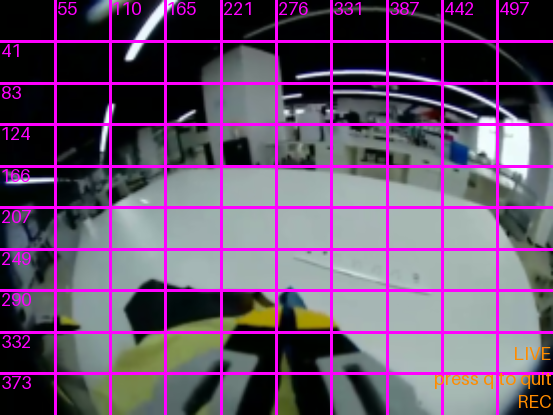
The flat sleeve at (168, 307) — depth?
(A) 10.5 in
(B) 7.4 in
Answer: A
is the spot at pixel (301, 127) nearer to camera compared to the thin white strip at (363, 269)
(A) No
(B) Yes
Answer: A
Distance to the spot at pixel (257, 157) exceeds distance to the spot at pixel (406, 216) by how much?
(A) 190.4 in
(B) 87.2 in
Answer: B
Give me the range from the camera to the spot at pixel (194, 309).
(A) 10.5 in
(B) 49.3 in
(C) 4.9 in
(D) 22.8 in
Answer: A
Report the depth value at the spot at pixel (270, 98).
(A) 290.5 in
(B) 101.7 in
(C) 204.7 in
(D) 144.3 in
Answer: B
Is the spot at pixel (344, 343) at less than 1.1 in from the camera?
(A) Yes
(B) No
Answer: B
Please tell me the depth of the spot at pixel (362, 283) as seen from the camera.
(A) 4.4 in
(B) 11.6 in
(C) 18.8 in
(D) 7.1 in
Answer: B
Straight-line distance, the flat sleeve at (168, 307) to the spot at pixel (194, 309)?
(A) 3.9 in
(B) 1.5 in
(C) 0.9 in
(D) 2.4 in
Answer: D
